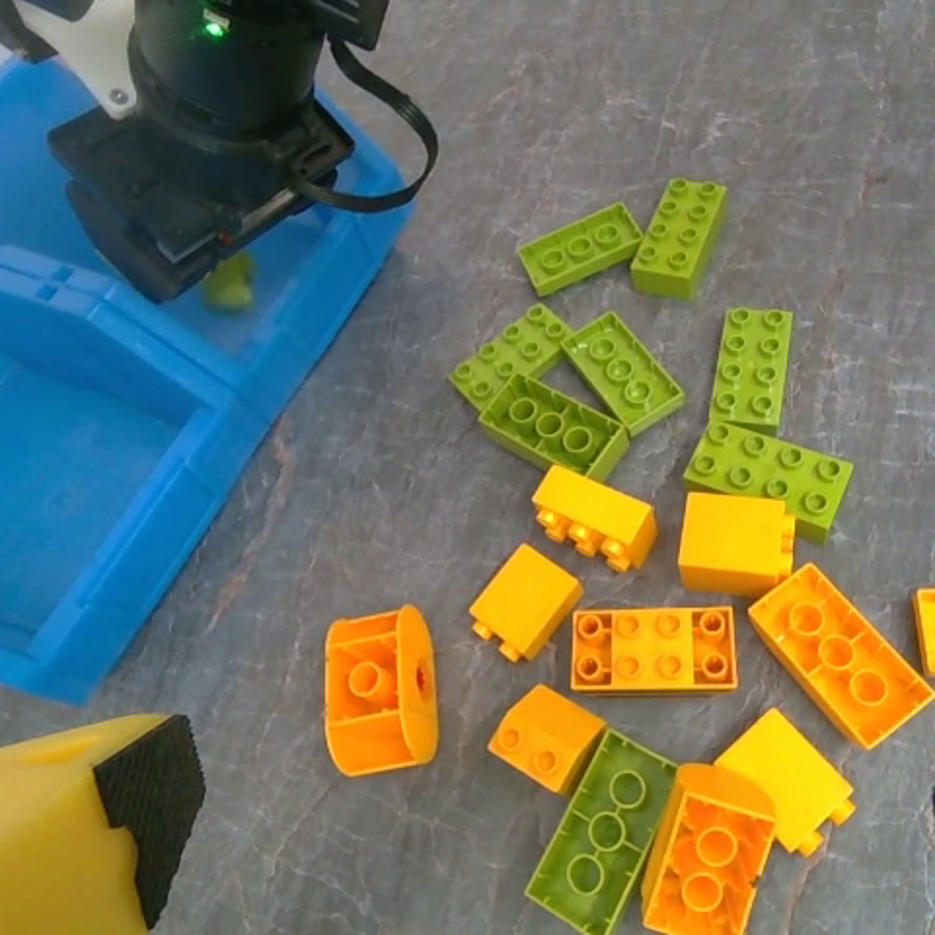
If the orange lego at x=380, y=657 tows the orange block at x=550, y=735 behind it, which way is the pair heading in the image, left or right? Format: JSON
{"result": "left"}
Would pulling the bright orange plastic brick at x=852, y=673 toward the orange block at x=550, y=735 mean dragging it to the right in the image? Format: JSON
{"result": "no"}
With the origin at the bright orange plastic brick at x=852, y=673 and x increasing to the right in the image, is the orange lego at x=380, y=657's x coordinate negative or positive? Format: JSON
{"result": "negative"}
